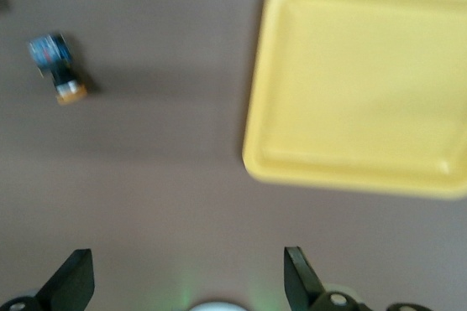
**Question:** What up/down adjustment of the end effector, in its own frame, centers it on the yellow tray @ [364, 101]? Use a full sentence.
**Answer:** The up/down offset of the yellow tray @ [364, 101] from the tool axis, in the end effector's frame, is 7.4 cm up.

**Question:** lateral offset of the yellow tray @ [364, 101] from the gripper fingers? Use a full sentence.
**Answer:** The sideways correction needed to align the end effector with the yellow tray is 21.4 cm right.

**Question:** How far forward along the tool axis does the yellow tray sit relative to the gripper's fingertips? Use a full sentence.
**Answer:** Along the gripper's pointing direction, the yellow tray lies ahead of the fingertips by 26.6 cm.

